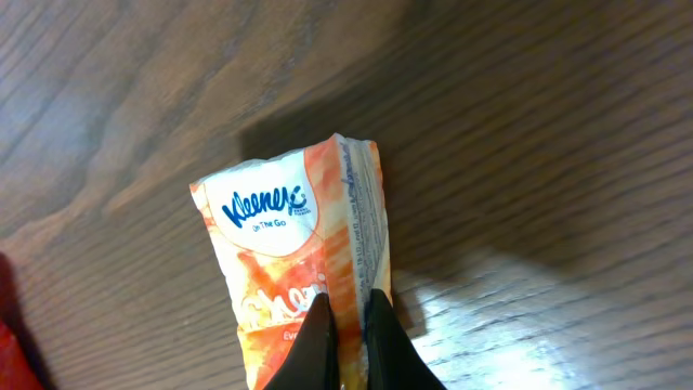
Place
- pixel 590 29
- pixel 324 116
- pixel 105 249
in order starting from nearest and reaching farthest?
pixel 590 29 → pixel 324 116 → pixel 105 249

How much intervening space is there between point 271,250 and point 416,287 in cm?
4.7

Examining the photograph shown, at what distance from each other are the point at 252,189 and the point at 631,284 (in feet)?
0.339

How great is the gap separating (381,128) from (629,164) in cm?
6.4

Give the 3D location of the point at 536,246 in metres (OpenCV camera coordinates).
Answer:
(0.053, 0.015, 0.097)

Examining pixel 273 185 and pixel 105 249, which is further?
pixel 105 249

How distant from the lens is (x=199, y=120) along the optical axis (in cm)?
12.7

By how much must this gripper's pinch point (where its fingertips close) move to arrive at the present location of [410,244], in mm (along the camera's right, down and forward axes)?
(21, -19, 14)

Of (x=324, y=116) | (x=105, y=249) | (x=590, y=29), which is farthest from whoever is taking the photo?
(x=105, y=249)

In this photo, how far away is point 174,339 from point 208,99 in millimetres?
103

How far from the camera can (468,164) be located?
0.099m

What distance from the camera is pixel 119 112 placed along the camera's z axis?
0.140m

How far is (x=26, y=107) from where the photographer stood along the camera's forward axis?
15.8 cm

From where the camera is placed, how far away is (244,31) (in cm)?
11.6

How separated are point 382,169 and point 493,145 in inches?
1.26

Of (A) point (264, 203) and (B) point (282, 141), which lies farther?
(B) point (282, 141)

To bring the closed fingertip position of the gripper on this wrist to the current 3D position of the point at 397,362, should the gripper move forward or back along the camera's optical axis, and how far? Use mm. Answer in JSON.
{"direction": "back", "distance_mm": 35}

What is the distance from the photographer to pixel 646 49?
8.2 cm

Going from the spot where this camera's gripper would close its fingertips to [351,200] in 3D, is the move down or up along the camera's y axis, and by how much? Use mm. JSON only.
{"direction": "up", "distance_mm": 33}

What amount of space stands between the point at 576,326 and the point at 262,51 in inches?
4.92

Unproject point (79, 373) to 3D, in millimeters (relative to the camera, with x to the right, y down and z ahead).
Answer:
(-134, 91, 177)

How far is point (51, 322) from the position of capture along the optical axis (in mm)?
178

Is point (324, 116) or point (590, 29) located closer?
point (590, 29)

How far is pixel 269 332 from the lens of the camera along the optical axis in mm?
106

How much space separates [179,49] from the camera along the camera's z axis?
12.5cm

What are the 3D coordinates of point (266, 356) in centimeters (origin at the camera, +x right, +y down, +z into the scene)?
(-2.3, 5.0, 10.7)

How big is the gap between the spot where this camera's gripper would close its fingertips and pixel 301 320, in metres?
0.013
